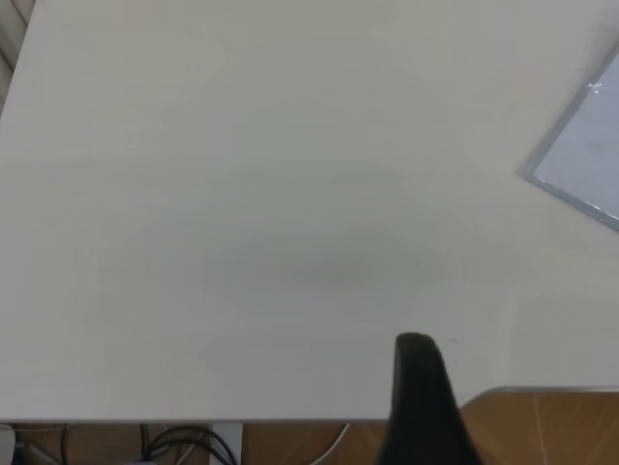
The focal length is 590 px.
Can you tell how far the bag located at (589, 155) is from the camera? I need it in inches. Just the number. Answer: 21.3
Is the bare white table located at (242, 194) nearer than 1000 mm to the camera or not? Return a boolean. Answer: True
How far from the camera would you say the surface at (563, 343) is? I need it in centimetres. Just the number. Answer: 46.8
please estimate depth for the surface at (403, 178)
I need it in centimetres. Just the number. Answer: 54.0
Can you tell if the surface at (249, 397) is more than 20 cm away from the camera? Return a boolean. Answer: True
